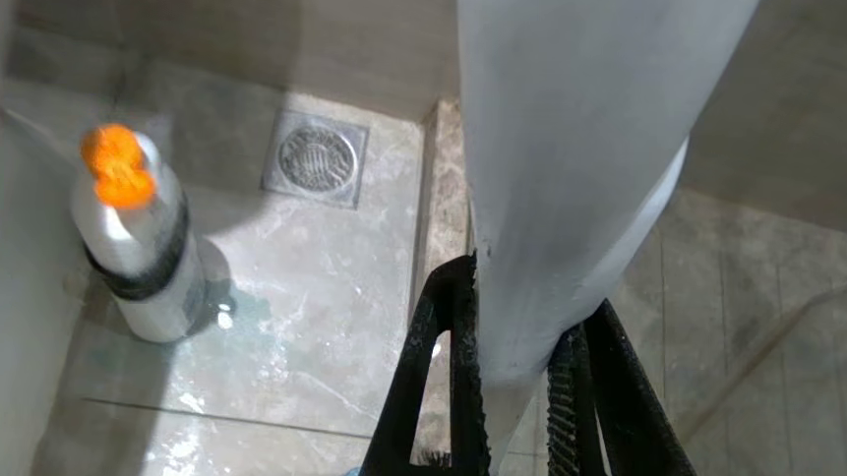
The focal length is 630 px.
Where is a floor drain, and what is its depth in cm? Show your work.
Position in the image: (315, 152)
Opposite edges: (270, 148), (360, 168)
Apparent size = √((360 - 270)² + (168 - 148)²) = 92 px
Real size ≈ 9.8 cm
Depth = focal length · real size / apparent size = 630 · 9.8 / 92 = 67.1 cm
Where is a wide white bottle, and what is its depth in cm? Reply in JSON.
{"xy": [132, 216], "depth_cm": 37.9}
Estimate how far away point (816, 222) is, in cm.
83.5
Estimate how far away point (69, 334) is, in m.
0.553
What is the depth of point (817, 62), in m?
0.589
